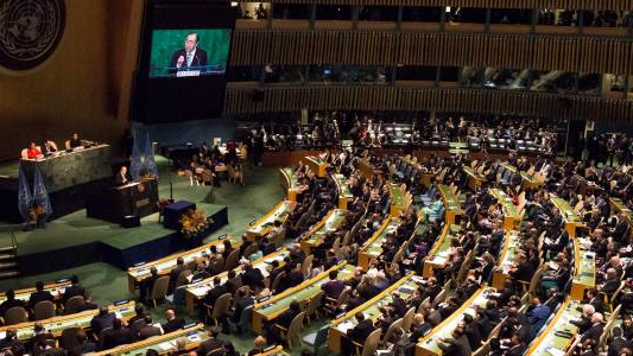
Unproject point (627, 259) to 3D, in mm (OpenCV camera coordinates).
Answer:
(7166, 1875, 17509)

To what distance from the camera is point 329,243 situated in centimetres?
1850

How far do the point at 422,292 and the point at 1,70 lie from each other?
14.3 meters

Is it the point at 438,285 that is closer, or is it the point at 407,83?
the point at 438,285

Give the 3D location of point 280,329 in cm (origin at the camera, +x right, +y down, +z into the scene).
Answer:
(-67, 285, 1424)

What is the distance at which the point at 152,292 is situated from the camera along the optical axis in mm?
15978

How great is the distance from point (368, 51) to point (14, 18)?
13.8 meters

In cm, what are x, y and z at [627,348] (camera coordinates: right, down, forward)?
(498, 273, 1215)

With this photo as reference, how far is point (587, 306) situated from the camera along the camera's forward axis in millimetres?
13766

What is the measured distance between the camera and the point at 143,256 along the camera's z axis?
18.8 metres

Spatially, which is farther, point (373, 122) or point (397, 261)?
point (373, 122)

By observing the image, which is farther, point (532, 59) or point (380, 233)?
point (532, 59)

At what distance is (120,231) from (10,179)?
349 cm

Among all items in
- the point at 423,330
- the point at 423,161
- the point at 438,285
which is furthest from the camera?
the point at 423,161

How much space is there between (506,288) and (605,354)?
9.19ft

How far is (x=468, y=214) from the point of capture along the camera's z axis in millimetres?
21073

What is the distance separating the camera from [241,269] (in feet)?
53.4

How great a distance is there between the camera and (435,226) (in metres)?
19.2

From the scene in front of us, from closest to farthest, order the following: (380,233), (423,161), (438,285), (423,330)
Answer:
1. (423,330)
2. (438,285)
3. (380,233)
4. (423,161)

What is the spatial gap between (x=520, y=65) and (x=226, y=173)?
40.9 ft

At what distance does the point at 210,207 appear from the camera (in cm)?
2197

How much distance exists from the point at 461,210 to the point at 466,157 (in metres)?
6.79

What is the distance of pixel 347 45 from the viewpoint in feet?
99.4
